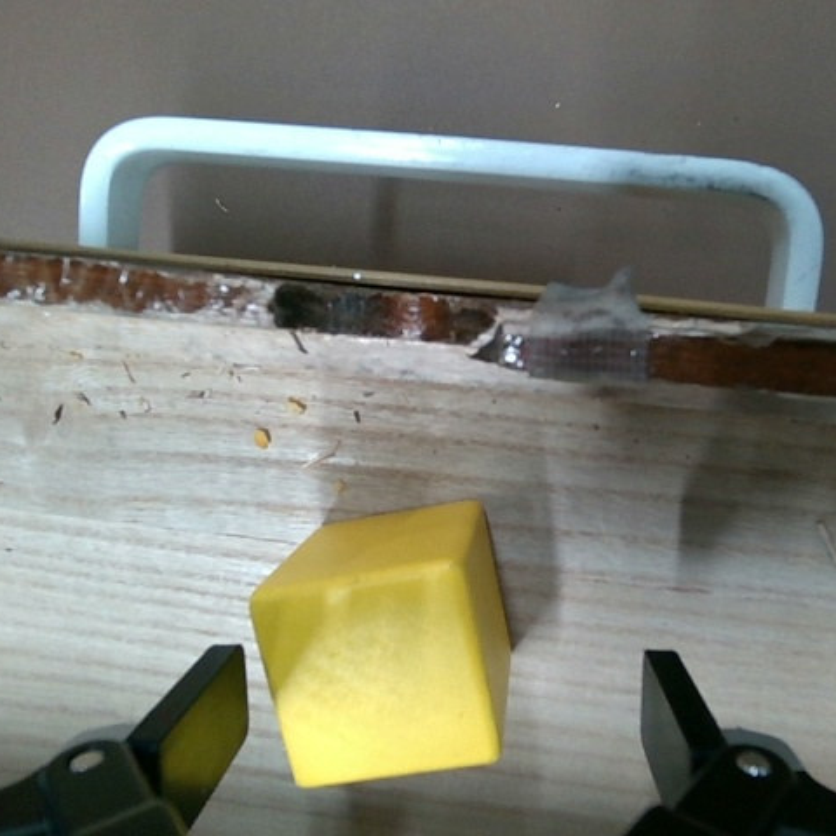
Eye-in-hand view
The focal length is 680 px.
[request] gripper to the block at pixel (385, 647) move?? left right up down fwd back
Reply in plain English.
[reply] I'd say 13 mm to the left, 12 mm up and 16 mm back.
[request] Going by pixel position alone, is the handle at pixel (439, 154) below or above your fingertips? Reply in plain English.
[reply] In the photo, the handle at pixel (439, 154) is above the fingertips.
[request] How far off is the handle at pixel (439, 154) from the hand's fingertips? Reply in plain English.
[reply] 119 mm away.
